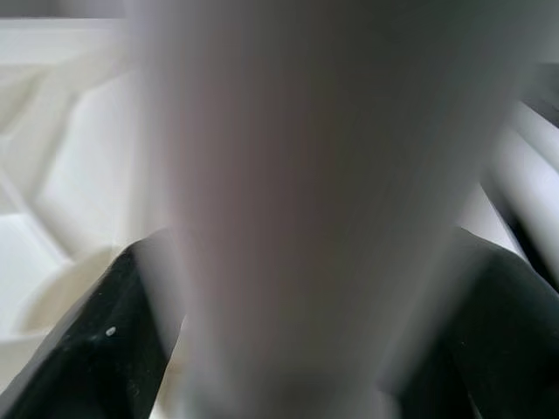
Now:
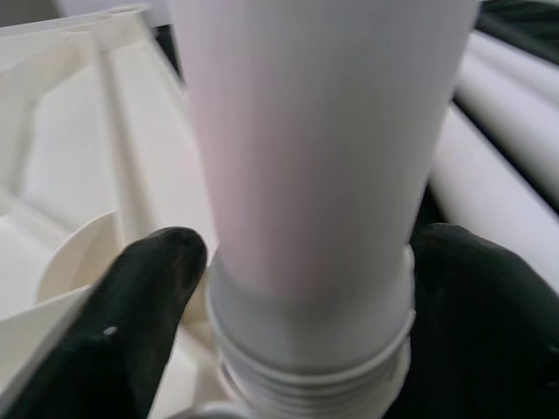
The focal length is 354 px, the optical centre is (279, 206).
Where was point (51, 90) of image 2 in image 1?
[93, 86]
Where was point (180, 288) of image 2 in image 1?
on the gripper
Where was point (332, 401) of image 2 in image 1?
out of view
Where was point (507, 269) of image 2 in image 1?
on the gripper
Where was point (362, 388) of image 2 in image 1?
out of view
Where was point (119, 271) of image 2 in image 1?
on the gripper
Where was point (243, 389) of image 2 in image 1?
out of view
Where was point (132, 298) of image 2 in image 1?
on the gripper
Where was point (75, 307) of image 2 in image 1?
on the gripper
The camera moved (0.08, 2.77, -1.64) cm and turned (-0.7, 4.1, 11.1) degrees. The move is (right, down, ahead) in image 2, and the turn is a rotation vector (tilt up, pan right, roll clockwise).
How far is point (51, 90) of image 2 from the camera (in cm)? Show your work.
Match in image 1: (93, 86)
Lens distortion: small
With the camera's turn undone = (93, 86) rotated by (0.7, -4.1, -11.1) degrees = (37, 118)
Shift in y = 118 - 90 = 28 px
Pixels from centre = 118 - 206 = -88 px
Depth = (focal length * move down - pixels from centre * move ahead) / shift = (354 * 2.77 - (-88) * (-1.64)) / 28 = (980.58 - 144.32) / 28 = 836.26 / 28 = 29.9 cm
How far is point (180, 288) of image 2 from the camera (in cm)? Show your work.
Match in image 1: it moves with the camera, so can't triangulate
Depth ~ 7.5 cm
